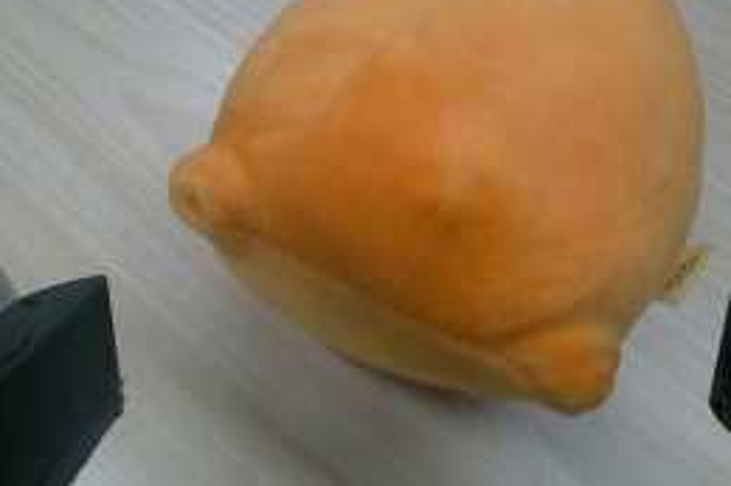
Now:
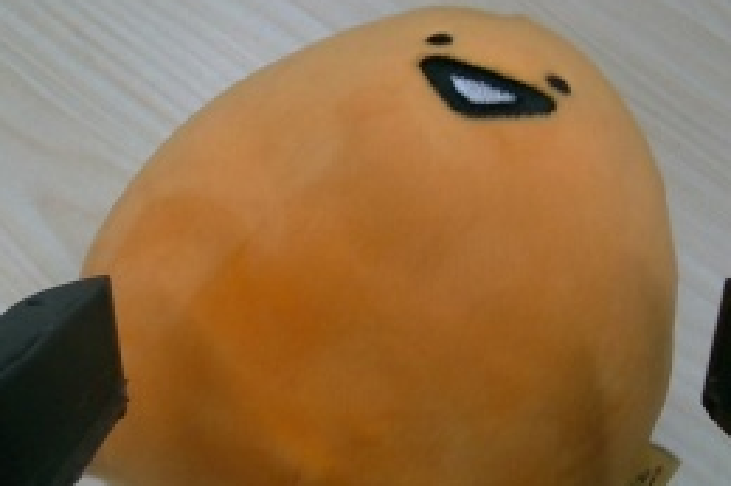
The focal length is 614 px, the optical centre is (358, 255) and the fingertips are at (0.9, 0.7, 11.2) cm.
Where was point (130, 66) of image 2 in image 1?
out of view
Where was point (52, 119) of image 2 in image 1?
[138, 38]
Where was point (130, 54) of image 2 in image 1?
out of view
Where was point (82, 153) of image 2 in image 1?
[167, 66]
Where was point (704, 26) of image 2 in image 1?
out of view
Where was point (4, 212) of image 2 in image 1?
[100, 111]
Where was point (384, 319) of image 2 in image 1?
[495, 93]
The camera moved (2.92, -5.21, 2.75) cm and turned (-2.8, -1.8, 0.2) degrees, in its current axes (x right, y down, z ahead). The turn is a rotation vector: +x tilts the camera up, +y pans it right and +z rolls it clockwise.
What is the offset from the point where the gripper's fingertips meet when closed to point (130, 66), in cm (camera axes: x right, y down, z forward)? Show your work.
In image 1: out of view, so can't triangulate
Depth ~ 23.5 cm
Right of the camera = (x - centre x) * depth / focal length = (130 - 358) * 23.5 / 614 = -8.7 cm
Down from the camera = (y - centre y) * depth / focal length = (66 - 255) * 23.5 / 614 = -7.2 cm
From the fingertips = (right, down, depth) - fingertips = (-8.7, -7.2, 23.5) - (0.9, 0.7, 11.2) = (-9.6, -7.9, 12.3) cm
Is that point where the fingertips would close? no
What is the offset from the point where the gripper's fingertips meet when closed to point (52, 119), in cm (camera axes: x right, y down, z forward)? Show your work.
In image 1: (138, 38)
Lens distortion: small
Without the rotation = (138, 38) rotated by (2.8, 1.8, -0.2) degrees = (155, 7)
Shift in y = 7 - 119 = -112 px
Pixels from centre = 7 - 255 = -248 px
Depth = (focal length * move down - pixels from centre * move ahead) / shift = (614 * (-5.21) - (-248) * 2.75) / (-112) = (-3198.94 - (-682)) / (-112) = -2516.94 / (-112) = 22.5 cm
Right of the camera = (x - centre x) * depth / focal length = (52 - 358) * 22.5 / 614 = -11.2 cm
Down from the camera = (y - centre y) * depth / focal length = (119 - 255) * 22.5 / 614 = -5.0 cm
From the fingertips = (right, down, depth) - fingertips = (-11.2, -5.0, 22.5) - (0.9, 0.7, 11.2) = (-12.1, -5.7, 11.3) cm
Is that point where the fingertips would close? no
